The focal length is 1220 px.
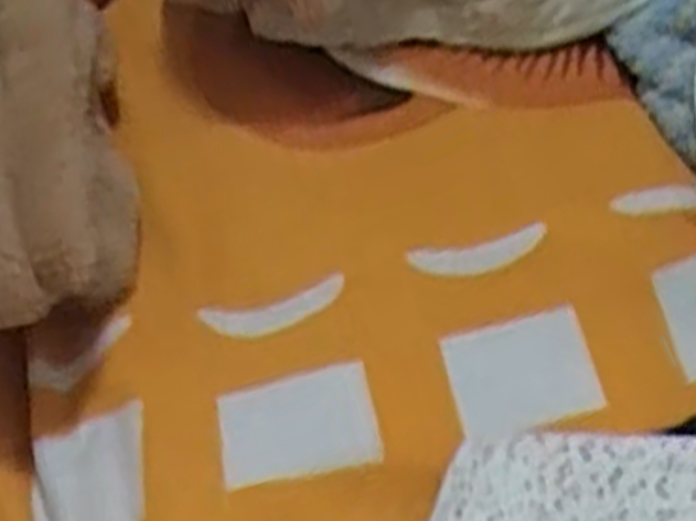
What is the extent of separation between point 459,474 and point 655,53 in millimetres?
283

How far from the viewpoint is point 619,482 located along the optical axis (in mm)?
477

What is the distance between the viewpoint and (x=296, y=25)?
707 mm

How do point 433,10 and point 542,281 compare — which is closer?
point 542,281

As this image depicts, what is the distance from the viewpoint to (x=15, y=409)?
22.46 inches

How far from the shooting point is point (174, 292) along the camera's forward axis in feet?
1.912

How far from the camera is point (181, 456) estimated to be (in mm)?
530

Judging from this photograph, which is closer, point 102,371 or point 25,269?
point 25,269

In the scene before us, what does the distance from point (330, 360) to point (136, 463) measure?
0.108m

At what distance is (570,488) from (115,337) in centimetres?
22.5

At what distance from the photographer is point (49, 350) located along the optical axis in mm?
568

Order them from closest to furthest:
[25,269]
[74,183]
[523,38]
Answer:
[25,269] → [74,183] → [523,38]

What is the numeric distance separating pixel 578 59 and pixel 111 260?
0.289 metres

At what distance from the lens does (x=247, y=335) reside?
0.584 m

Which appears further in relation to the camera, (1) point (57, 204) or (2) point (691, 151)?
(2) point (691, 151)

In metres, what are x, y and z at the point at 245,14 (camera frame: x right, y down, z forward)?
(-0.062, -0.149, 0.737)

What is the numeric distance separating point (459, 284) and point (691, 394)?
0.122 meters

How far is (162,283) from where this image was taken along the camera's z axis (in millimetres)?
586

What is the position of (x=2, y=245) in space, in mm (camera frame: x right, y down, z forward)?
(-136, -6, 489)

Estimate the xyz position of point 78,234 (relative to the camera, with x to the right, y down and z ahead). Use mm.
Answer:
(-120, -12, 551)

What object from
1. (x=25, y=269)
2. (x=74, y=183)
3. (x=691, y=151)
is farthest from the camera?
(x=691, y=151)

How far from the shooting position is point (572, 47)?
687 millimetres

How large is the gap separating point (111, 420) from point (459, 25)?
313 millimetres
